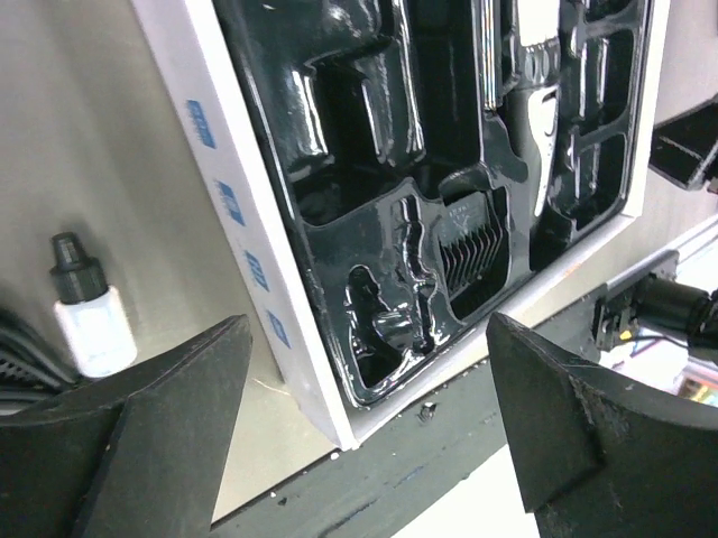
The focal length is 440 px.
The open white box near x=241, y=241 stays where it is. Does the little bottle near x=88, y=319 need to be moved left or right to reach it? right
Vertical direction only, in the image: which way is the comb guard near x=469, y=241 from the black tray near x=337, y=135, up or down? down
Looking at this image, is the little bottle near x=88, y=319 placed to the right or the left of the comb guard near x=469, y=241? left
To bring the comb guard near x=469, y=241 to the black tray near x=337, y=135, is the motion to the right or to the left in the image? left
